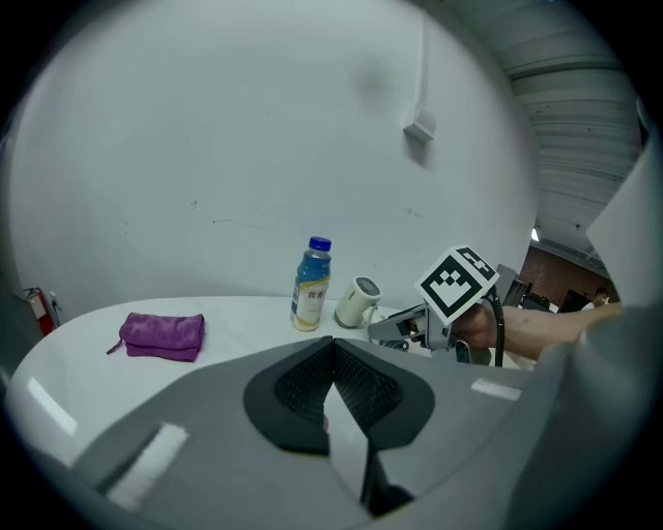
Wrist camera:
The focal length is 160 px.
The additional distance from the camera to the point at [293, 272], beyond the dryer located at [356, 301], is 3.8 inches.
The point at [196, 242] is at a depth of 12.8 inches.
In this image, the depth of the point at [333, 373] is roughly 3.9 inches.
